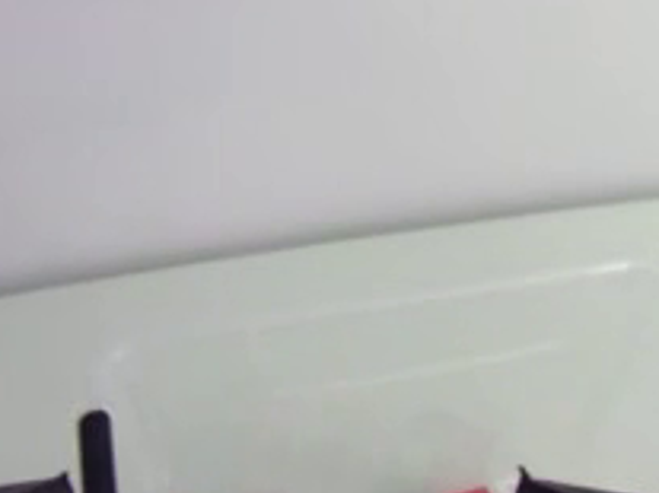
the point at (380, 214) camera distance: 638mm.
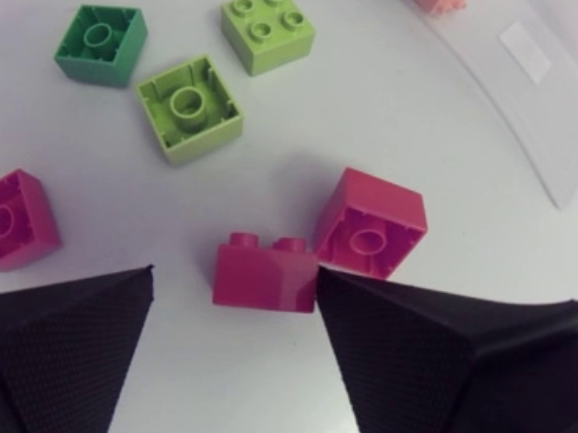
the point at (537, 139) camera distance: 175mm.
